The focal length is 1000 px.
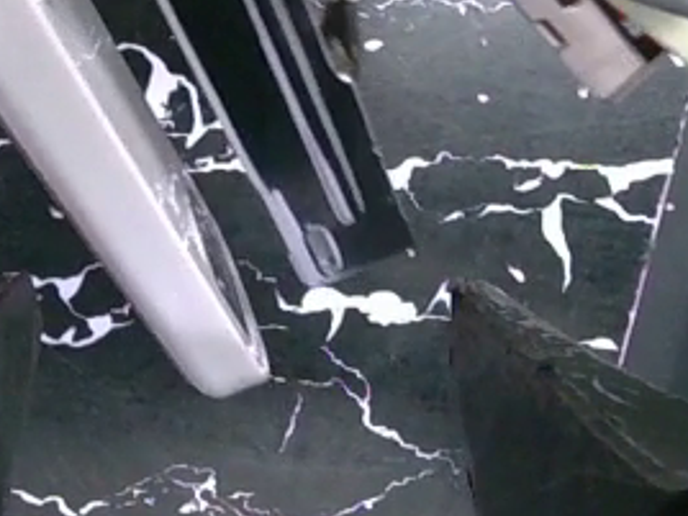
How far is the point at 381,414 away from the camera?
0.260 m

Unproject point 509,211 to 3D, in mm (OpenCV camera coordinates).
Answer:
(41, -12, 254)

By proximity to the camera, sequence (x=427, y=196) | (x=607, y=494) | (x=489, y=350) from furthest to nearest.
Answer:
1. (x=427, y=196)
2. (x=489, y=350)
3. (x=607, y=494)

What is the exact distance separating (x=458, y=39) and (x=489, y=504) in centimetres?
13.7

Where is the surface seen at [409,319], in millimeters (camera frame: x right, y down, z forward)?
(16, 15, 255)

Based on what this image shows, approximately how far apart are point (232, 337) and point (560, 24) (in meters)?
0.047

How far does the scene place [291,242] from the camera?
11.2 centimetres

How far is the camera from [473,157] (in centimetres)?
24.9

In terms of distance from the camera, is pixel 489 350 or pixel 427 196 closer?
pixel 489 350

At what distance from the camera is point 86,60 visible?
8.4 cm

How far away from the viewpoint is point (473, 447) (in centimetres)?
14.3

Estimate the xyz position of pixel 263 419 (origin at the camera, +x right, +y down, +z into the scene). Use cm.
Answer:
(-2.1, 4.0, 25.4)

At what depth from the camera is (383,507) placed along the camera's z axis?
265 mm

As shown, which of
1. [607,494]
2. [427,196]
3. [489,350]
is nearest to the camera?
[607,494]

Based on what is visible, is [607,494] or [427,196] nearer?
[607,494]

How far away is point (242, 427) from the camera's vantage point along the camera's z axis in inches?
10.00

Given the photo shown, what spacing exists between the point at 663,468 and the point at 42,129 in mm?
58

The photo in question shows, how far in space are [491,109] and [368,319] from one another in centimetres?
6.0

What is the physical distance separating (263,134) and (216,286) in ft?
0.055

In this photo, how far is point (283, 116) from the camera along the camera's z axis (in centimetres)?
10.3

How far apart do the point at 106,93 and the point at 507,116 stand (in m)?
0.172

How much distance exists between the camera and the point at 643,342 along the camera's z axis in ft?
0.885
